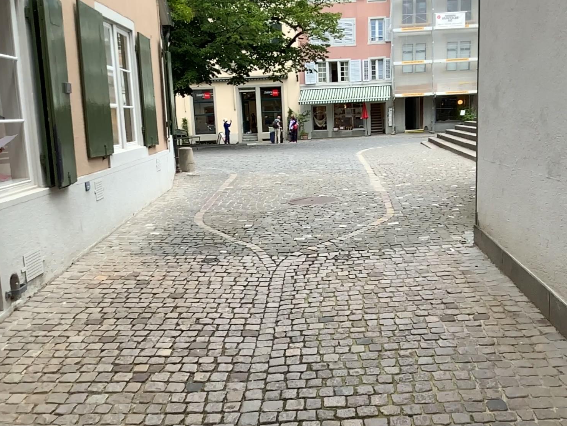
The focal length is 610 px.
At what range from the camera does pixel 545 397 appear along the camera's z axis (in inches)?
107

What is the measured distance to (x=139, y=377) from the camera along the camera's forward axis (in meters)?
3.25

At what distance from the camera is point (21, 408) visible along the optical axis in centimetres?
293

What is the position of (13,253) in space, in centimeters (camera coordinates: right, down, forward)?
(-193, 29, 444)

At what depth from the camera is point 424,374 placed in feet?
10.0

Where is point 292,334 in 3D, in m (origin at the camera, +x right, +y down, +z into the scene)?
(0.06, 0.74, 3.74)

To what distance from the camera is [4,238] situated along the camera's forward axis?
4402 mm

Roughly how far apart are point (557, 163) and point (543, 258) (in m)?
0.61

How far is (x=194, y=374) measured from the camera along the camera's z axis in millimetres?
3273

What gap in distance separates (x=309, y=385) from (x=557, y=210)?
5.38ft

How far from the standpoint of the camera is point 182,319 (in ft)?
13.4

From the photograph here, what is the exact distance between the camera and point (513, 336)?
3386 mm

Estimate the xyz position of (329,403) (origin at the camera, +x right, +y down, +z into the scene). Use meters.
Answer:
(0.22, 0.89, 2.86)

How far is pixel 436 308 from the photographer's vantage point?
3.95 meters
